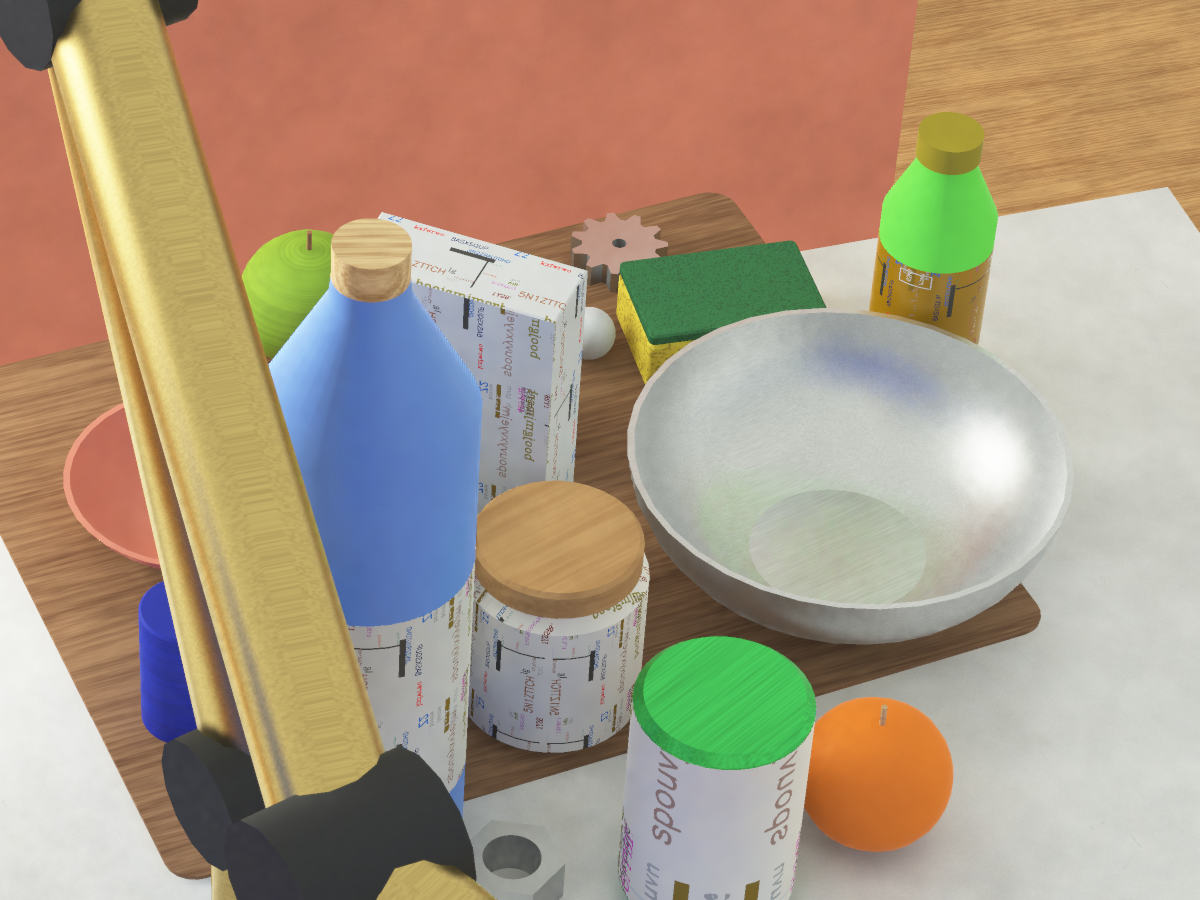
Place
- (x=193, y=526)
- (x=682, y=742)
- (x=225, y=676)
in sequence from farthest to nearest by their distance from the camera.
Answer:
(x=682, y=742) → (x=225, y=676) → (x=193, y=526)

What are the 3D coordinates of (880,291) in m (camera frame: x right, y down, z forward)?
(0.131, -0.074, 1.882)

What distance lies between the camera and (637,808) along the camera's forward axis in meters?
1.639

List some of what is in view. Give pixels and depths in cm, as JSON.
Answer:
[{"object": "nut", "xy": [520, 855], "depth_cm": 168.6}, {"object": "sponge", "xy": [707, 295], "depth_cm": 192.2}]

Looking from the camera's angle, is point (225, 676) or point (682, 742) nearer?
point (225, 676)

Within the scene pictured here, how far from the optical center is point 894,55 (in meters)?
2.398

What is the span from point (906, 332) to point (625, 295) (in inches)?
5.73

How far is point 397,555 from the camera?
1.549m

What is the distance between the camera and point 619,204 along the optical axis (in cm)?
240.4

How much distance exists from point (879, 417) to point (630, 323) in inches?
5.26

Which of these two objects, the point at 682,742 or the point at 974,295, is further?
the point at 974,295

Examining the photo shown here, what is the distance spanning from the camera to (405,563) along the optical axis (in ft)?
5.096

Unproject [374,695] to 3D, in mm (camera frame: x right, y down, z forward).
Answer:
(-89, 97, 1597)

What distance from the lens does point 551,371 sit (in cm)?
169.3

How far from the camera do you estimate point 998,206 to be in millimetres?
3079

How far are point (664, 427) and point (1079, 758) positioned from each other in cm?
24.4

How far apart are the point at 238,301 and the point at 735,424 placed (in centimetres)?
57.2

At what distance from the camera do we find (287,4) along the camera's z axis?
2226mm
